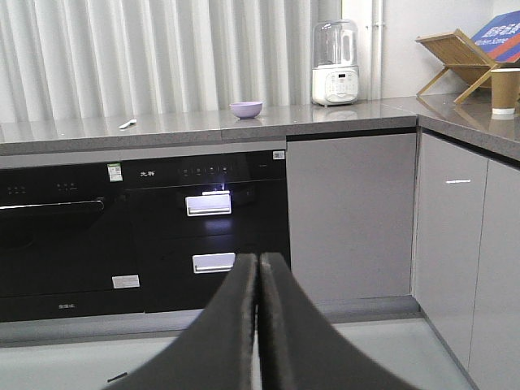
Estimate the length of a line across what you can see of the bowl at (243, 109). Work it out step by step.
Real size ≈ 11.4 cm
Edges: (231, 111), (260, 108)
Size in pixels = sqrt((260 - 231)^2 + (111 - 108)^2) = 29 px
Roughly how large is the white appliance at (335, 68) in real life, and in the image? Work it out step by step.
Real size ≈ 35.4 cm
Edges: (335, 21), (335, 104)
Size in pixels = 104 - 21 = 83 px
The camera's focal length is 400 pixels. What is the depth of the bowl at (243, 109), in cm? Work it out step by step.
Depth = focal length * real size / size in pixels = 400 * 11.4 / 29 = 157.2 cm
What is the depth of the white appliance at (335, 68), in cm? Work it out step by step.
Depth = focal length * real size / size in pixels = 400 * 35.4 / 83 = 170.6 cm
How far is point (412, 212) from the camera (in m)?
1.50
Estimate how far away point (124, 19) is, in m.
1.87
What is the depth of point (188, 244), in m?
1.52
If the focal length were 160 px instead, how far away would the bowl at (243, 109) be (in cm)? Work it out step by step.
Depth = focal length * real size / size in pixels = 160 * 11.4 / 29 = 62.9 cm
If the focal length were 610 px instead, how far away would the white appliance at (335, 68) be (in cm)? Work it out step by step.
Depth = focal length * real size / size in pixels = 610 * 35.4 / 83 = 260.2 cm
